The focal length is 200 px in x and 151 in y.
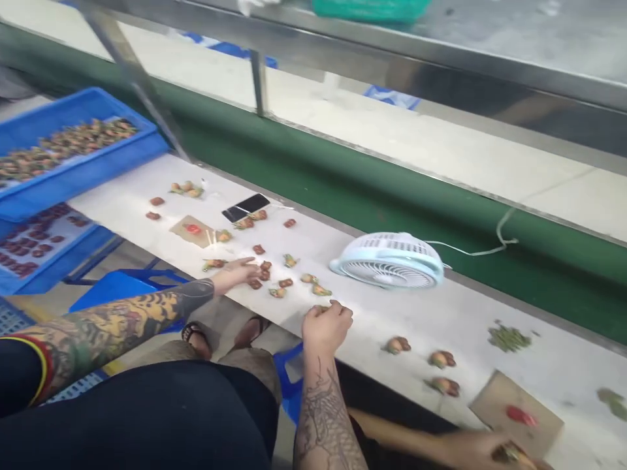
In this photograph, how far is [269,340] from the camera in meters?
1.10

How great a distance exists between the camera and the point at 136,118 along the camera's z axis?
0.65 m

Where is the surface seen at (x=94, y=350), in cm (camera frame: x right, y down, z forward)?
(-26.5, 18.6, 20.9)

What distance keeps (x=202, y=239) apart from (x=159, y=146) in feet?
1.63

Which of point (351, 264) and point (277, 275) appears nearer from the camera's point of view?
point (351, 264)

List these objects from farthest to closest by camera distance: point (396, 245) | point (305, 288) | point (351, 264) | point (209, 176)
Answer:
point (209, 176) → point (305, 288) → point (351, 264) → point (396, 245)

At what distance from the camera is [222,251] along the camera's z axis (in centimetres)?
59.4

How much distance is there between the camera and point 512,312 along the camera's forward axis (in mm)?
661

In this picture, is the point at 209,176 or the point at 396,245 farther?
the point at 209,176

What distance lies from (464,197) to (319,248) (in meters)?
0.61

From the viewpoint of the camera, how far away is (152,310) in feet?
0.91

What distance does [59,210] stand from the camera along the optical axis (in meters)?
0.82

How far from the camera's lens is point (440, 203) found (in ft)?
2.59

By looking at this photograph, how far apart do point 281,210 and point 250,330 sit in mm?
944

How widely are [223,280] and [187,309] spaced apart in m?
0.10

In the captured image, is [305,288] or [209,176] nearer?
[305,288]

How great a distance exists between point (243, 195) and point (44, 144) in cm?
82.9

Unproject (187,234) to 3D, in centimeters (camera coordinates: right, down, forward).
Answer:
(-39.9, -0.2, 59.6)

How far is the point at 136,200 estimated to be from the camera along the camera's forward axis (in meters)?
0.60

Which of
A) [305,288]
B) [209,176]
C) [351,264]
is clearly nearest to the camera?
[351,264]

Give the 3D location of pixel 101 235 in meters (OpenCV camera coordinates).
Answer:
(-0.838, -0.001, 0.691)

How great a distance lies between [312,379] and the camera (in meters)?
0.34

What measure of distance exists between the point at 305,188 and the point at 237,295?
517 mm
